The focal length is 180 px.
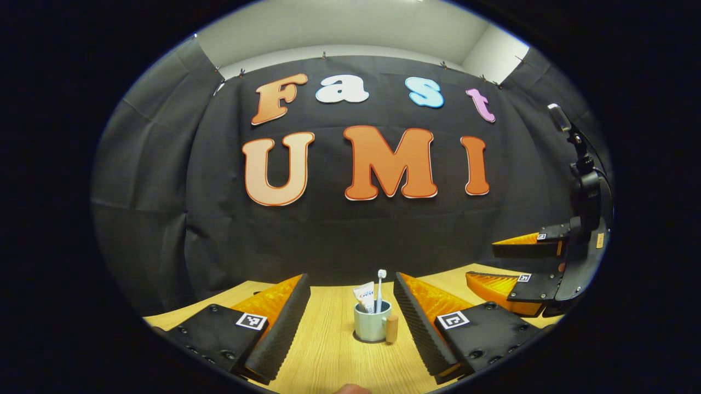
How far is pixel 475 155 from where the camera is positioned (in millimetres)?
676

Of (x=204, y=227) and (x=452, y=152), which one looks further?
(x=452, y=152)

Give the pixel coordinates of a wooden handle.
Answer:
(391, 328)

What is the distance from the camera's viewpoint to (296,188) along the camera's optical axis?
624 millimetres

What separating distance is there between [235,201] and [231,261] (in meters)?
0.299

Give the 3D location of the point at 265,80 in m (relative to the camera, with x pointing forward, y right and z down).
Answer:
(0.657, -0.474, -0.754)

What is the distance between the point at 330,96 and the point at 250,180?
54.3cm

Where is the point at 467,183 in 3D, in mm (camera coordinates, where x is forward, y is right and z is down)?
(671, 531, -93)

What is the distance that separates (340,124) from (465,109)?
2.365ft

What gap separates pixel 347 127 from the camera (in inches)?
25.70

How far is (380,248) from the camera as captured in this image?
64.5 cm

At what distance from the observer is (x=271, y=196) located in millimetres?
617

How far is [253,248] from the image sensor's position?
1.991 feet

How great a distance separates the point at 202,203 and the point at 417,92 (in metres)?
1.161

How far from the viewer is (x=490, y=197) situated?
67.2cm

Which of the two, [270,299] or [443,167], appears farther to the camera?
[443,167]

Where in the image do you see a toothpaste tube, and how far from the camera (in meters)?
[365, 296], 0.298 meters

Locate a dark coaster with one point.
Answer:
(358,339)

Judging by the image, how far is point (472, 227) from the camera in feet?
2.194

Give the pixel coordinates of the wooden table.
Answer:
(328, 364)
